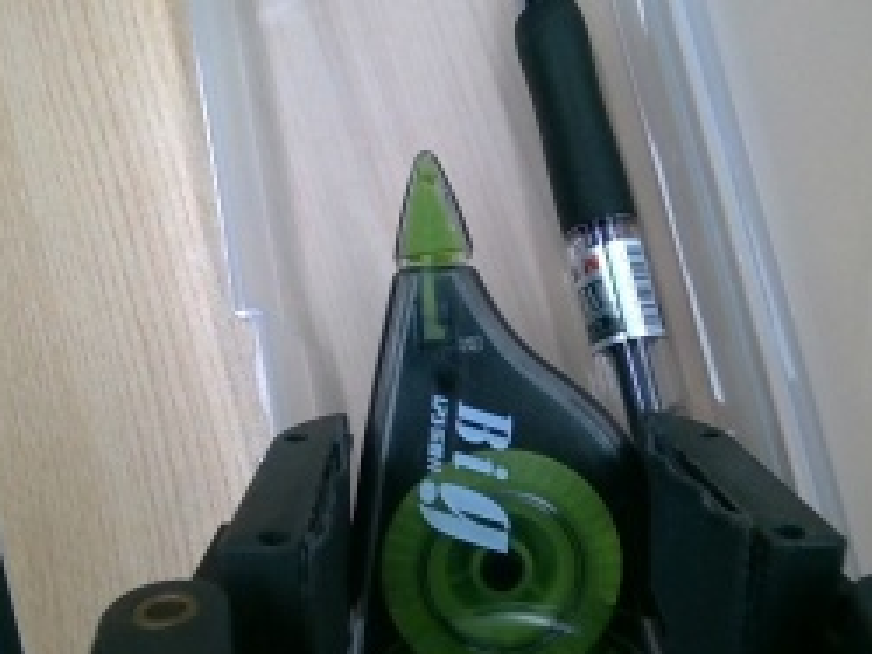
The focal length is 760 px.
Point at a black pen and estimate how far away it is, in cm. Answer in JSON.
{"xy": [583, 159], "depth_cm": 11.8}
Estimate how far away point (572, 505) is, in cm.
8.6
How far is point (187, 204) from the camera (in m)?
0.14
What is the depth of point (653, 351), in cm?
11.4
